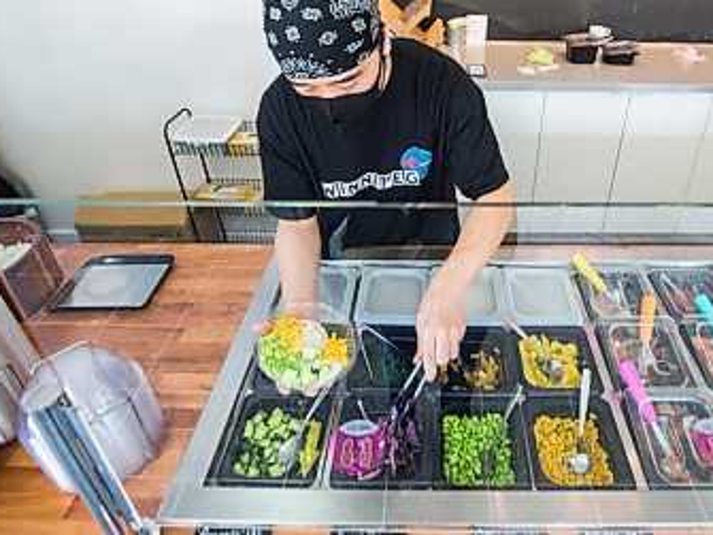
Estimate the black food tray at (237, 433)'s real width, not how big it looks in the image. The breadth of the black food tray at (237, 433) is about 15.8 cm.
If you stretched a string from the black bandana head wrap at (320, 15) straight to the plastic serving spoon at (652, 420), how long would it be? In the real scene, the black bandana head wrap at (320, 15) and the plastic serving spoon at (652, 420) are separated by 86.1 cm, point to point.
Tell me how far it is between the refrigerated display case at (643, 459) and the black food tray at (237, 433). The Euclidean distance from the refrigerated display case at (643, 459) to the black food tray at (237, 433) measures 64.5 cm.
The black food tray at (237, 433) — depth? The estimated depth of the black food tray at (237, 433) from the camera is 101.8 cm.
